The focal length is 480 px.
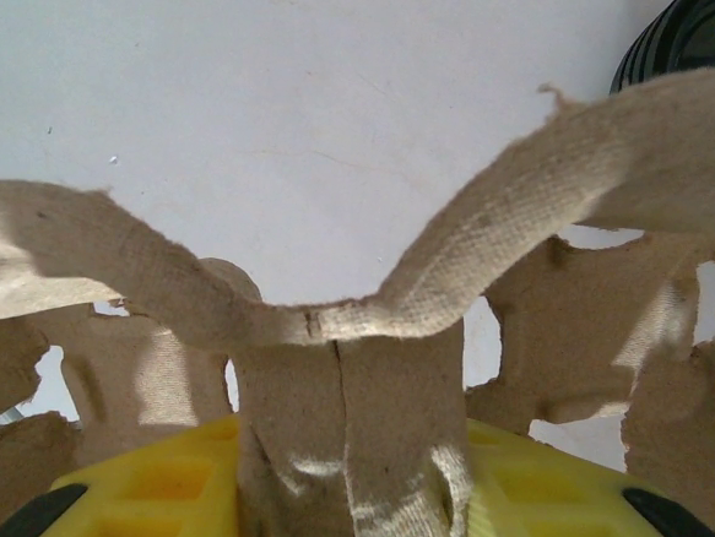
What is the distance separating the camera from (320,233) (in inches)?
10.87

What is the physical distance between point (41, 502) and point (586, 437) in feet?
0.852

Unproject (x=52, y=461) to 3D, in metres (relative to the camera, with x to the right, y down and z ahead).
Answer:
(-0.068, 0.043, 0.105)

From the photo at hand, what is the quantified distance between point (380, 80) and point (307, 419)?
241 millimetres

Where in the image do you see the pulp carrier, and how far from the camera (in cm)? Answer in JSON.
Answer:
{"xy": [363, 299], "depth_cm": 6.4}

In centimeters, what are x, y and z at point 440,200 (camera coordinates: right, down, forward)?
(4.6, -3.7, 26.5)

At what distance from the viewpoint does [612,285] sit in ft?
0.303

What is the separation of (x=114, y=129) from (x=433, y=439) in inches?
11.90

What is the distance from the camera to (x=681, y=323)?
0.095 meters

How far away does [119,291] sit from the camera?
0.200ft

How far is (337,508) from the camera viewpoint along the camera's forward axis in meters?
0.067

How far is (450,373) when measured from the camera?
0.067m

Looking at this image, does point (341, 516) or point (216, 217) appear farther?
point (216, 217)

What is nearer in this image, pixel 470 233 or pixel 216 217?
pixel 470 233

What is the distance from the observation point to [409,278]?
0.061 metres

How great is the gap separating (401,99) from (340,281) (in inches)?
4.22

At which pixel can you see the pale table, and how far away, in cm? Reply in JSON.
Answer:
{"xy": [326, 79], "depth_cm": 27.4}

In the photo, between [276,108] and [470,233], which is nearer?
[470,233]

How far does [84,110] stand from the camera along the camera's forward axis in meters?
0.299
